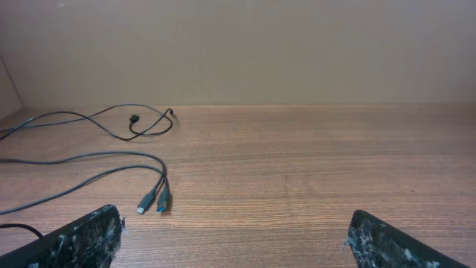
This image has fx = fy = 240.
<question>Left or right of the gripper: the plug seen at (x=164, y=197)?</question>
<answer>left</answer>
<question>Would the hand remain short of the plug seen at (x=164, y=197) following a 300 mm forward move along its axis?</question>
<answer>no</answer>
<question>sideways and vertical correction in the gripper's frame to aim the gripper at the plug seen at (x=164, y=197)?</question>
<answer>left: 100 mm and down: 149 mm</answer>
